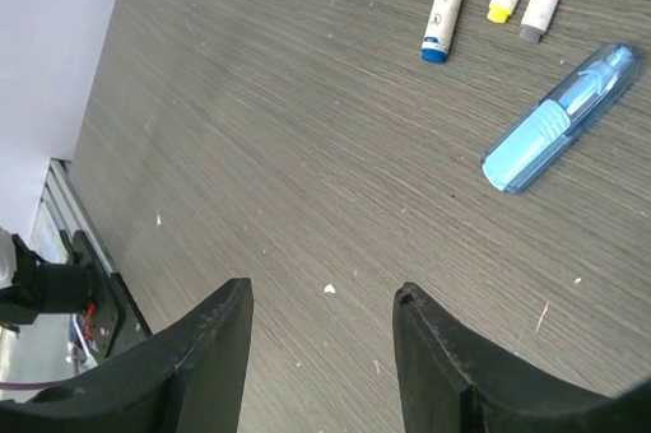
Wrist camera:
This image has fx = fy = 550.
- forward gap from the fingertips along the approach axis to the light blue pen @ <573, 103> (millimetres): 122
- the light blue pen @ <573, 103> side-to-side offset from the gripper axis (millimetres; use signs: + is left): -116
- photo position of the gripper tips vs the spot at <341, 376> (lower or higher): higher
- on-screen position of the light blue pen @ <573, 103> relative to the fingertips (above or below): above
